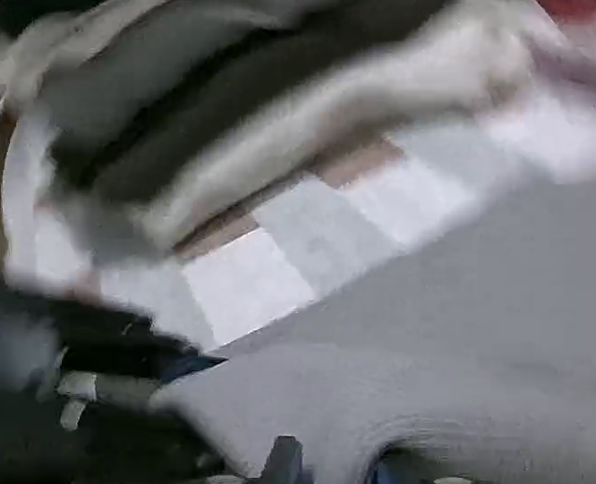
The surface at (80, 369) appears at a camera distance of 9.6 inches.
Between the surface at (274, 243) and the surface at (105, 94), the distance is 6.8 inches.
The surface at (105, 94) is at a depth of 19.1 inches.
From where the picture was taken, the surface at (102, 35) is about 17.7 inches away.
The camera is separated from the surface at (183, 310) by 17.9 inches.
